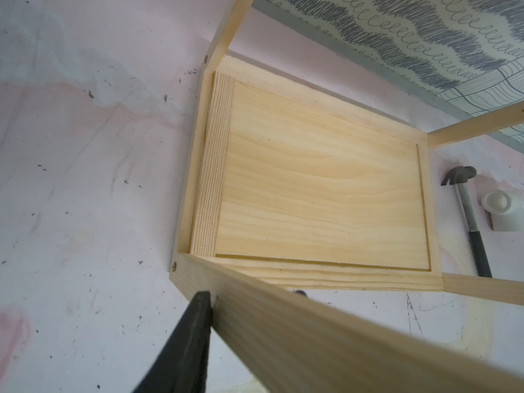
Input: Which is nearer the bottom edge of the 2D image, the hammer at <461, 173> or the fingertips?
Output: The fingertips
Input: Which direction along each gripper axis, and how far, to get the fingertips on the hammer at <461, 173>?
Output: 307 millimeters to the right, 87 millimeters down, 254 millimeters forward
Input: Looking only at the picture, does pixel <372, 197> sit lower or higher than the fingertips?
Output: Higher
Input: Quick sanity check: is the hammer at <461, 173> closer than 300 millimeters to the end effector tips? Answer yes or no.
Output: No
